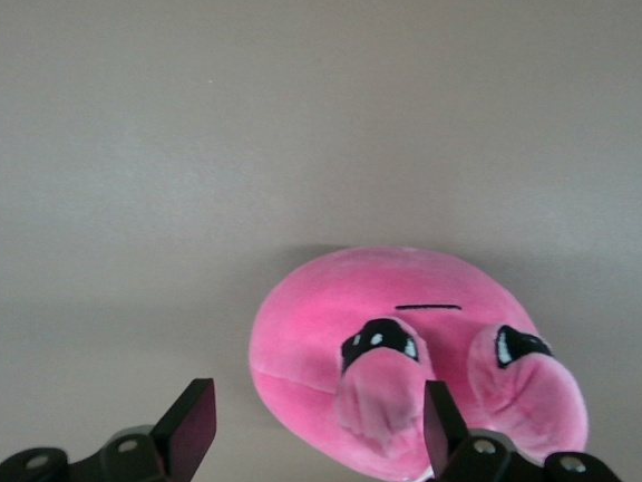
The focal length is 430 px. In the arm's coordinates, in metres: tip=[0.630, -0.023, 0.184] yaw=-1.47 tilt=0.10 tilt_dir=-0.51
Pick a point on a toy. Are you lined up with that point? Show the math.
Toy: at (415, 360)
Where the gripper would land: (319, 363)
Offset right in the image: about 0.042 m
Offset up in the image: about 0.011 m
Image right, in the arm's axes = (cos(yaw), sin(yaw)) = (cos(-1.47), sin(-1.47)) = (0.101, -0.995)
Image up, in the arm's axes = (-sin(yaw), cos(yaw)) = (0.995, 0.101)
Move = offset right * image right + offset up * image up = 0.042 * (0.101, -0.995) + 0.011 * (0.995, 0.101) = (0.015, -0.041) m
Goal = tip + move = (0.630, -0.023) + (0.015, -0.041) = (0.645, -0.064) m
Length of the move = sqrt(0.015^2 + (-0.041)^2) = 0.044 m
Lined up (within 0.02 m)? 0.044 >= 0.02, so no
